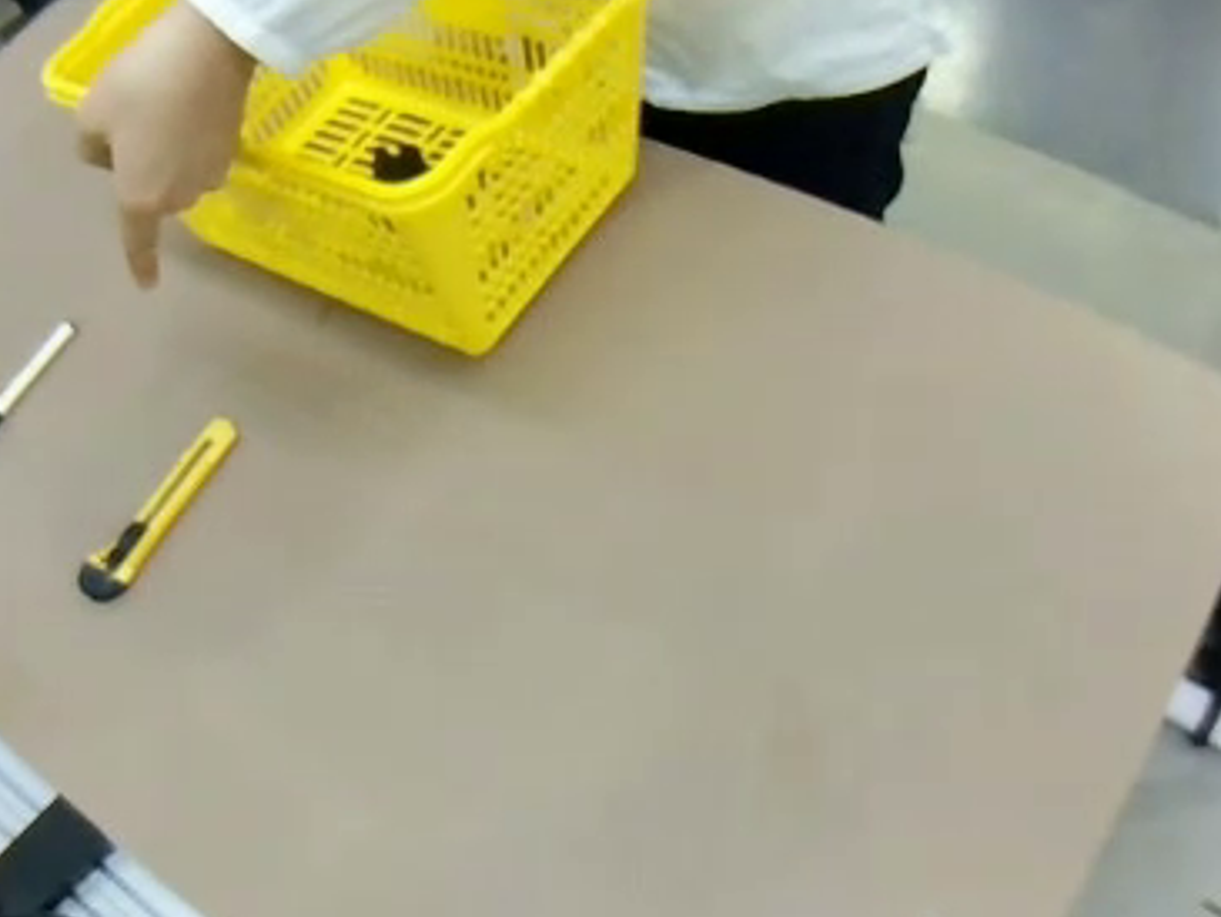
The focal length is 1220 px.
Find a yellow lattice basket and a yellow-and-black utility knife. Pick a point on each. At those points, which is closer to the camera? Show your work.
Yellow lattice basket: pixel (490, 182), depth ~ 63.2 cm
Yellow-and-black utility knife: pixel (155, 513), depth ~ 74.8 cm
Depths: 63.2 < 74.8
Answer: yellow lattice basket
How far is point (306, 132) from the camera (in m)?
0.893
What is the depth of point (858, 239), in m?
0.759
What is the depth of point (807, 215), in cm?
77.6
